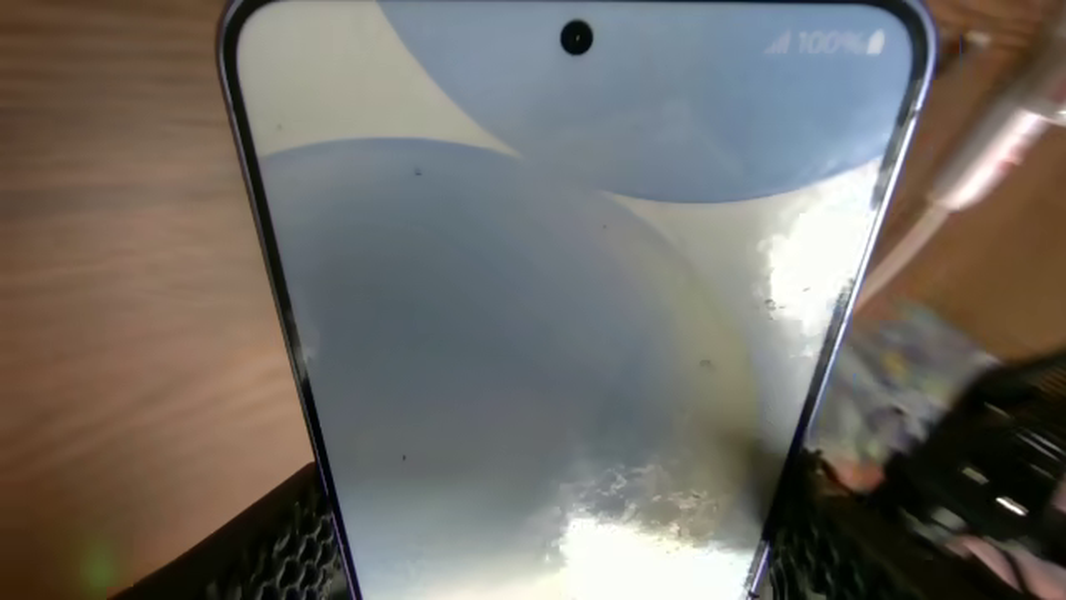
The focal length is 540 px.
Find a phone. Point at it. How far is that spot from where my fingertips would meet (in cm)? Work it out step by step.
Where the fingertips would meet: pixel (528, 492), depth ≈ 9.5 cm
Phone: pixel (572, 182), depth ≈ 6.4 cm
Forward = object depth − fingertip depth = 6.4 − 9.5 = -3.1 cm
Right of the fingertips ≈ 0.5 cm
Down from the fingertips ≈ -4.8 cm
Straight-line distance = √(forward² + right² + down²) = √((-3.1)² + 0.5² + (-4.8)²) = 5.7 cm
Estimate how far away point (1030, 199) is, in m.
0.71
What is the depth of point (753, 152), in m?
0.06
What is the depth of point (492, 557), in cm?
9.3
